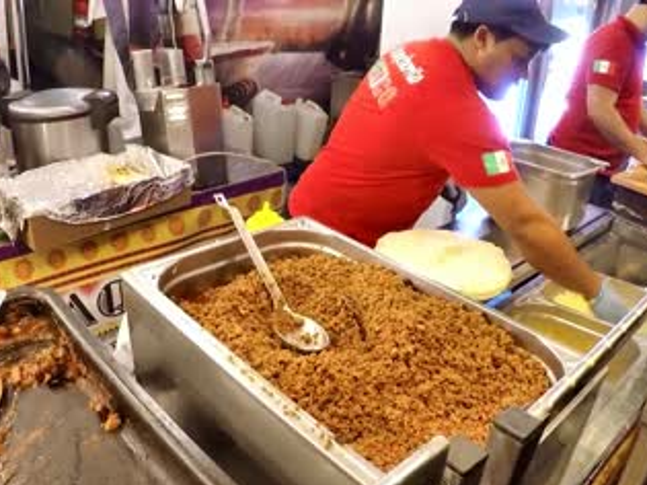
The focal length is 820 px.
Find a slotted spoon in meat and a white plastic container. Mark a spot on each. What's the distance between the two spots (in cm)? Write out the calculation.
Slotted spoon in meat: at (282, 317), depth ~ 132.3 cm
White plastic container: at (274, 128), depth ~ 325.8 cm
Difference in the image plane ~ 66.7 cm
Depth difference = 325.8 - 132.3 = 193.5 cm
Total distance = sqrt(difference in the image plane**2 + depth difference**2) = sqrt(66.7**2 + 193.5**2) = 204.7 cm
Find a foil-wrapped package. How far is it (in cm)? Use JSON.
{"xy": [91, 188], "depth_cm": 209.1}
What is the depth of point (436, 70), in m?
1.835
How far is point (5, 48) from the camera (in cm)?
307.1
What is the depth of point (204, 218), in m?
2.423
